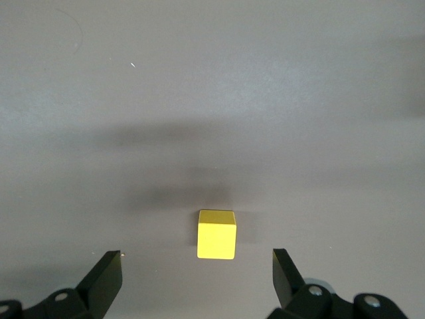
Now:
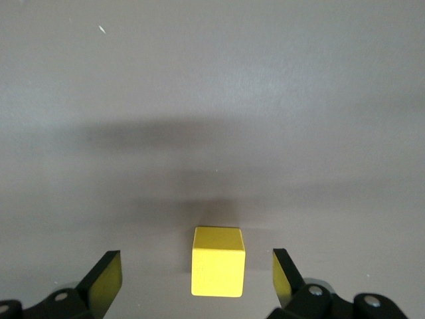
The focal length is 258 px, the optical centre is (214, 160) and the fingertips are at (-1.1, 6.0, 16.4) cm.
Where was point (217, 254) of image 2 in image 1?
[216, 228]
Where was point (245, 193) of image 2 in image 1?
[240, 182]
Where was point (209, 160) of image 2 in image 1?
[210, 157]
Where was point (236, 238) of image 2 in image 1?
[230, 218]
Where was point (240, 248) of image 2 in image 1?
[232, 223]
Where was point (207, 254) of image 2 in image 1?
[209, 227]
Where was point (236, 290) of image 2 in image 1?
[229, 254]
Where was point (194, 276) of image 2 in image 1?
[199, 247]
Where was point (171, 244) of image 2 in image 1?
[180, 223]
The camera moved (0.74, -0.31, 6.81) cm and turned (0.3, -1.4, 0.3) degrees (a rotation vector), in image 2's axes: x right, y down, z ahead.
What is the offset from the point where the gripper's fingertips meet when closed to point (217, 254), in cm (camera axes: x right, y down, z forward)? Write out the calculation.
Same point in image 1: (216, 228)
Lens distortion: small
Corrected for the turn = (216, 228) rotated by (-0.3, 1.4, -0.3) degrees = (223, 229)
Disparity in y = 229 - 254 = -25 px
Pixels from centre = 229 - 160 = 69 px
Depth = (focal length · move down - pixels from centre · move ahead) / disparity = (258 · (-0.31) - 69 · 6.81) / (-25) = (-79.98 - 469.89) / (-25) = -549.87 / (-25) = 22.0 cm
Right of the camera = (x - centre x) · depth / focal length = (217 - 214) · 22.0 / 258 = 0.3 cm
Down from the camera = (y - centre y) · depth / focal length = (254 - 160) · 22.0 / 258 = 8.0 cm
From the fingertips = (right, down, depth) - fingertips = (0.3, 8.0, 22.0) - (-1.1, 6.0, 16.4) = (1.4, 2.0, 5.6) cm
Between the fingers? no
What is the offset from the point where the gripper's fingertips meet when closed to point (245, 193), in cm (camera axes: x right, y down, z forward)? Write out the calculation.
Same point in image 1: (240, 182)
Lens distortion: small, but the parallax is too slight for a reliable depth
Depth ≈ 26.7 cm
Right of the camera = (x - centre x) · depth / focal length = (245 - 214) · 26.7 / 258 = 3.2 cm
Down from the camera = (y - centre y) · depth / focal length = (193 - 160) · 26.7 / 258 = 3.4 cm
From the fingertips = (right, down, depth) - fingertips = (3.2, 3.4, 26.7) - (-1.1, 6.0, 16.4) = (4.3, -2.6, 10.3) cm
Between the fingers? no
